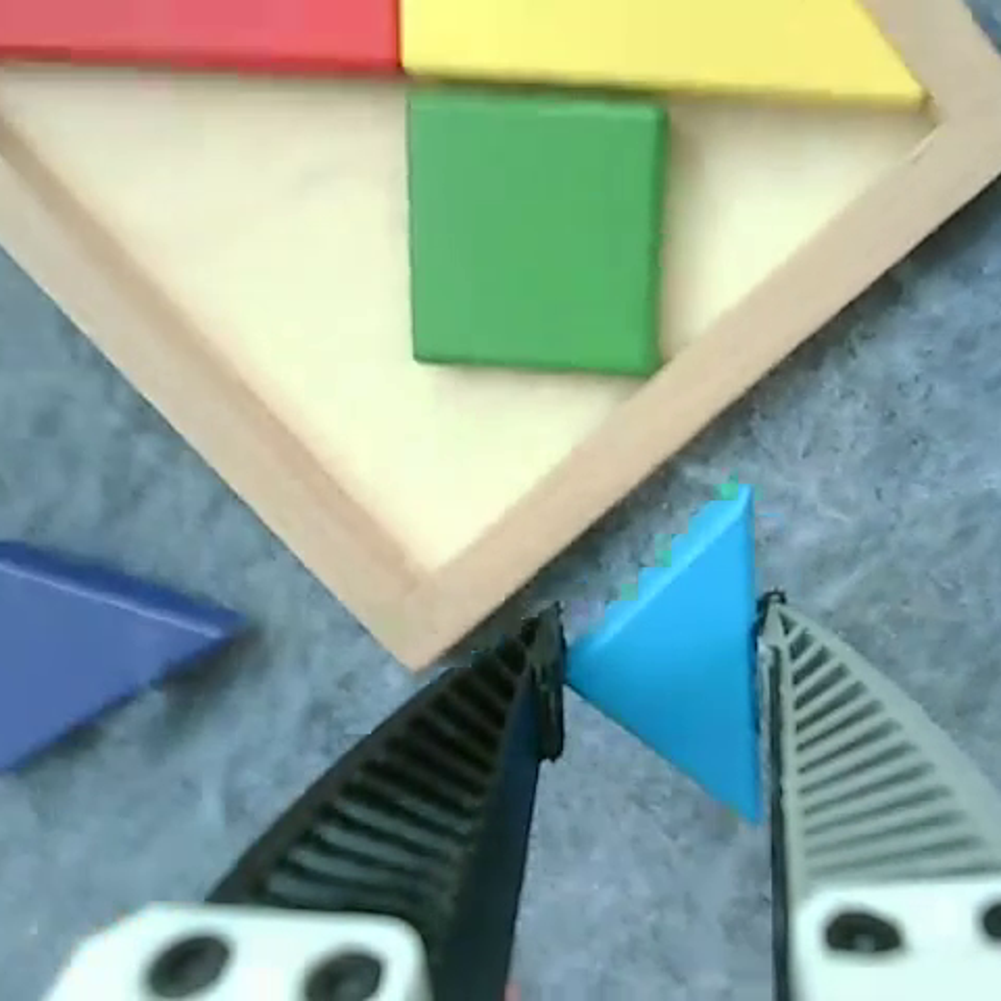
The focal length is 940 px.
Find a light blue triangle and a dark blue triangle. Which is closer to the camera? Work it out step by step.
Light blue triangle: at (680, 672), depth ≈ 11.8 cm
Dark blue triangle: at (55, 647), depth ≈ 16.0 cm
Comparison: 11.8 < 16.0
Closer: light blue triangle
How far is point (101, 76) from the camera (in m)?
0.142
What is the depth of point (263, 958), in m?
0.071
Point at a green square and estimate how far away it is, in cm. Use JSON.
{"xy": [534, 230], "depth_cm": 13.2}
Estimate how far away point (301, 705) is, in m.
0.167
